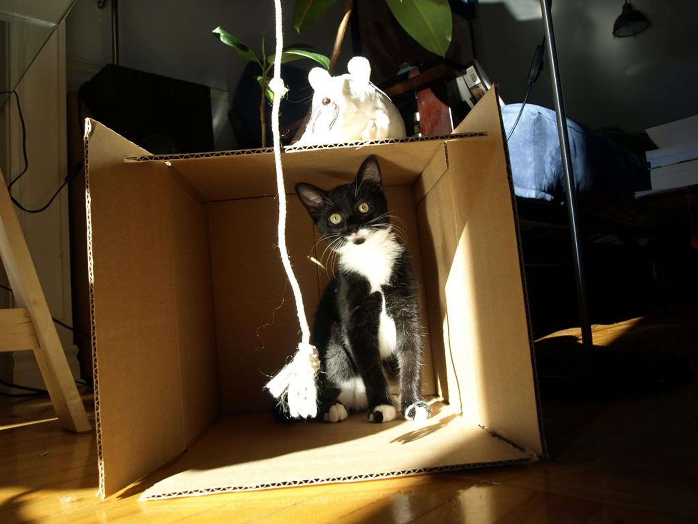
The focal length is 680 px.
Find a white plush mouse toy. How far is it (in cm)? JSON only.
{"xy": [349, 108], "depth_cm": 86.1}
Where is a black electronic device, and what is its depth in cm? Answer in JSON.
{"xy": [150, 109], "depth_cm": 136.5}
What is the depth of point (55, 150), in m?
1.415
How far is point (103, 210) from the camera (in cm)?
70.3
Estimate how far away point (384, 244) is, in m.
0.920
